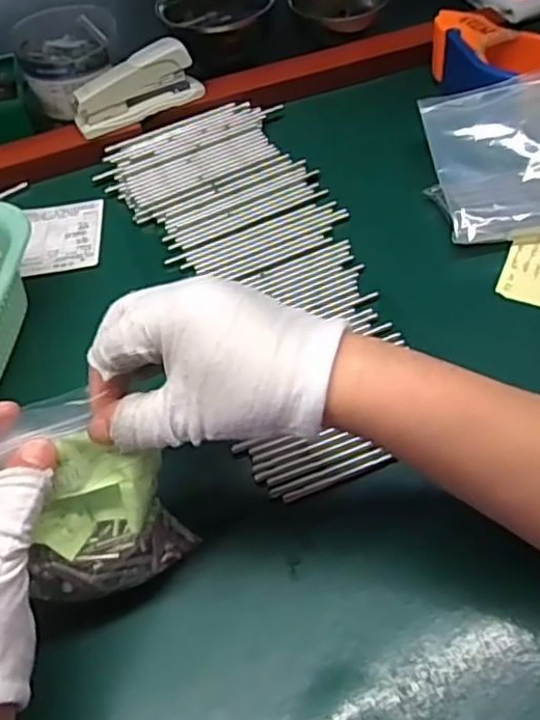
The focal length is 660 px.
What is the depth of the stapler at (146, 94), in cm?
63.1
